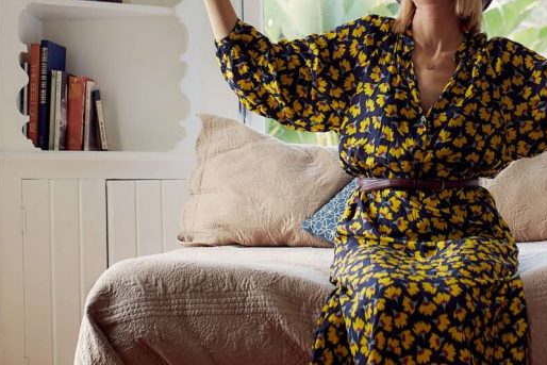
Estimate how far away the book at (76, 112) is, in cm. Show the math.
Edge pixels: (77, 75), (73, 151)
Real size ≈ 26.7 cm
Apparent size = sqrt((77 - 73)^2 + (151 - 75)^2) = 76 px
Focal length ≈ 1080 px
Depth = focal length * real size / apparent size = 1080 * 26.7 / 76 = 379.4 cm
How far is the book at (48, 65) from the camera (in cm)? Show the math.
Edge pixels: (52, 41), (50, 149)
Real size ≈ 37.7 cm
Apparent size = sqrt((52 - 50)^2 + (149 - 41)^2) = 108 px
Depth = focal length * real size / apparent size = 1080 * 37.7 / 108 = 377.0 cm
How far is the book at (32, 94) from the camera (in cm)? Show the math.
Edge pixels: (34, 42), (32, 144)
Real size ≈ 35.2 cm
Apparent size = sqrt((34 - 32)^2 + (144 - 42)^2) = 102 px
Depth = focal length * real size / apparent size = 1080 * 35.2 / 102 = 372.7 cm
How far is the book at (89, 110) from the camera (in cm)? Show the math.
Edge pixels: (90, 79), (89, 150)
Real size ≈ 25.3 cm
Apparent size = sqrt((90 - 89)^2 + (150 - 79)^2) = 71 px
Depth = focal length * real size / apparent size = 1080 * 25.3 / 71 = 384.8 cm
